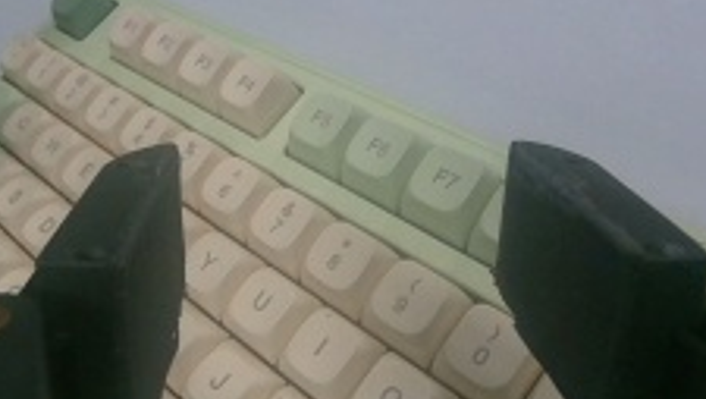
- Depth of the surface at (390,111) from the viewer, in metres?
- 0.179 m
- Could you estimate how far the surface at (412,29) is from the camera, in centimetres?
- 24.3 cm
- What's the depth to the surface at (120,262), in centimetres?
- 7.1 cm
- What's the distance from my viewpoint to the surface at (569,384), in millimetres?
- 90 mm
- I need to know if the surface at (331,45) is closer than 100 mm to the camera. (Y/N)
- N
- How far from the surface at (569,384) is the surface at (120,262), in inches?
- 2.3 in
